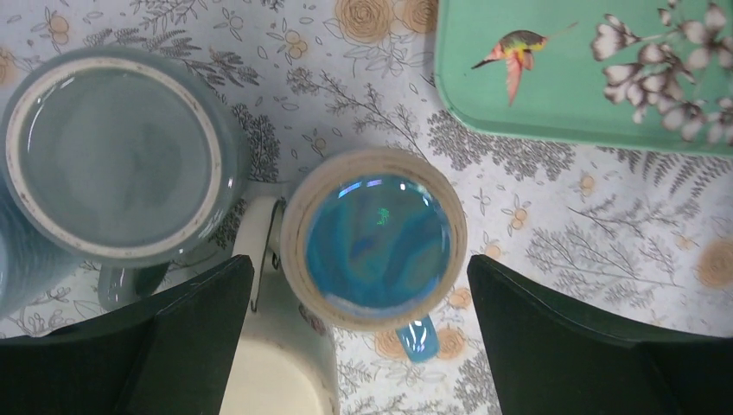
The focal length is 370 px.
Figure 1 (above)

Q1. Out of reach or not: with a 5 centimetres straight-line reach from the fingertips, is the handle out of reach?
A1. yes

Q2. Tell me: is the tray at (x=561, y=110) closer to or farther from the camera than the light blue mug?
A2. farther

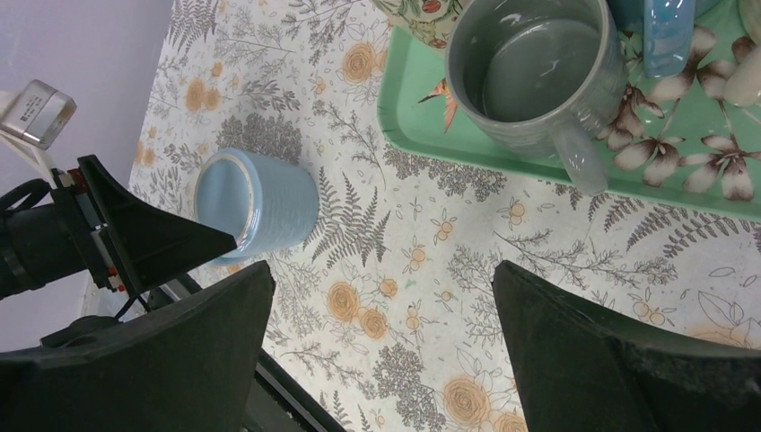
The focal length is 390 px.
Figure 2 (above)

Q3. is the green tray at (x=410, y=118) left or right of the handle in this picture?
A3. left

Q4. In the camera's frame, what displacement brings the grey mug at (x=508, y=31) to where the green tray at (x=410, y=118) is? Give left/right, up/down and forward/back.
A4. left by 6.6 centimetres; down by 4.6 centimetres; forward by 6.9 centimetres

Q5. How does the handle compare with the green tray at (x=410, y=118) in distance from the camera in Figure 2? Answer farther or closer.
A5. closer

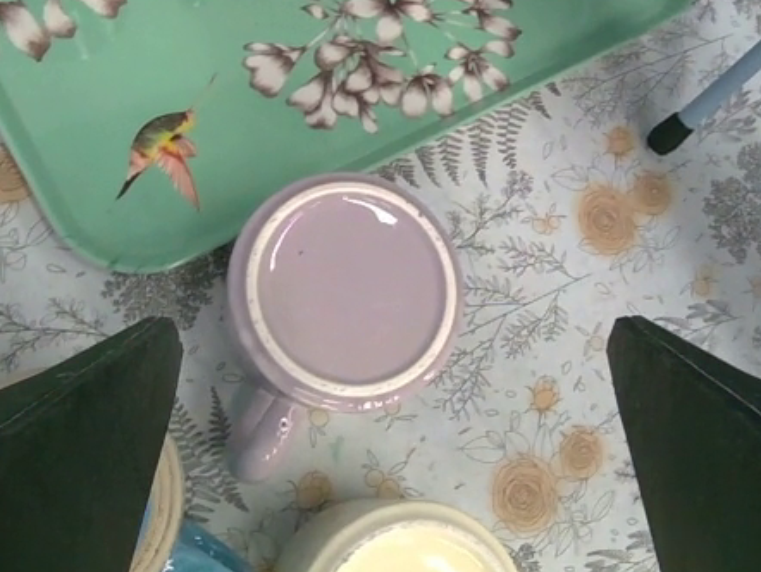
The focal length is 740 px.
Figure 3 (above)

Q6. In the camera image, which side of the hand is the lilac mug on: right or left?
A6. left

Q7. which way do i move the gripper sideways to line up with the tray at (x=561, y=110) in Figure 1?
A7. right

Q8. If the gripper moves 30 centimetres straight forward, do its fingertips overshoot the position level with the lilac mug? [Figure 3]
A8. yes

